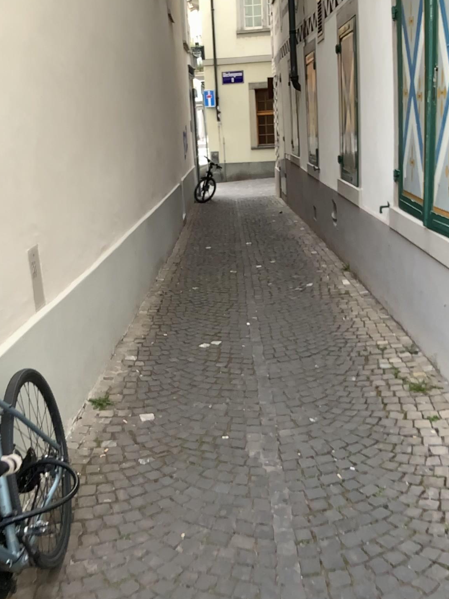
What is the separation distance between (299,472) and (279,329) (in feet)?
6.86

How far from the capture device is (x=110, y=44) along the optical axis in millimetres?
4891

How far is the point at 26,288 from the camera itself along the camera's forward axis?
2.82 metres

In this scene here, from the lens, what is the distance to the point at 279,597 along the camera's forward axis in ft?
6.83

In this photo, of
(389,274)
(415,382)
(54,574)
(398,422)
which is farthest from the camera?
(389,274)

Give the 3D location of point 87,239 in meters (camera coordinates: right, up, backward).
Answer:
(-0.85, 0.37, -3.90)

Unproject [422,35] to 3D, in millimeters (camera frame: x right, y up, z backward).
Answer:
(1136, 1519, -3623)

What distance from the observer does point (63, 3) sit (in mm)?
3593

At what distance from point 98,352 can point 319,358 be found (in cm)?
146

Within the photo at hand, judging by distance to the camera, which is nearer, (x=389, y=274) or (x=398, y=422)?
(x=398, y=422)

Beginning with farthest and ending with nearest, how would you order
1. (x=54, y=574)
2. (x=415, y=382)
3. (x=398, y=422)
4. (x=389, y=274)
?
(x=389, y=274) > (x=415, y=382) > (x=398, y=422) > (x=54, y=574)

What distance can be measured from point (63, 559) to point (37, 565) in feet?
1.02

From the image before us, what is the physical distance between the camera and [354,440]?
3056mm

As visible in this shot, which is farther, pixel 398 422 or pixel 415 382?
pixel 415 382

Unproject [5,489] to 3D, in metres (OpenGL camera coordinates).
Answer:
(-0.62, -0.54, -1.76)

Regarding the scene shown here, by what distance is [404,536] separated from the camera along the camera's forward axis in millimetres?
2314

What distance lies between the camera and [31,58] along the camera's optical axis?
2999 mm

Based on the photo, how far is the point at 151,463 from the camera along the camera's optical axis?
2.93 metres

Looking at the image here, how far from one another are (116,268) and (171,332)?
704 mm

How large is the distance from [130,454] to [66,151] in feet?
5.65

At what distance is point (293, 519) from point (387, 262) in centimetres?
282

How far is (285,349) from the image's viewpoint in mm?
4421

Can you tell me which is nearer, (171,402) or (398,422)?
(398,422)
